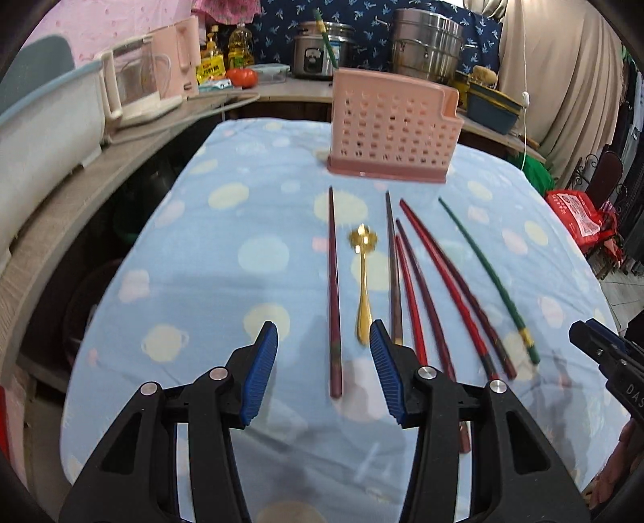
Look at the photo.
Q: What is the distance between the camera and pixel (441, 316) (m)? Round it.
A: 0.19 m
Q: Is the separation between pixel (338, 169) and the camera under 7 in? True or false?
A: false
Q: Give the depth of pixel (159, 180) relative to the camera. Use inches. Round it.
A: 19 in
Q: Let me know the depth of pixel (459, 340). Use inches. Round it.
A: 7 in
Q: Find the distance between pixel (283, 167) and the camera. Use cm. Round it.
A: 34 cm
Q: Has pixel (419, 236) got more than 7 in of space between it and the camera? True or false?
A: true
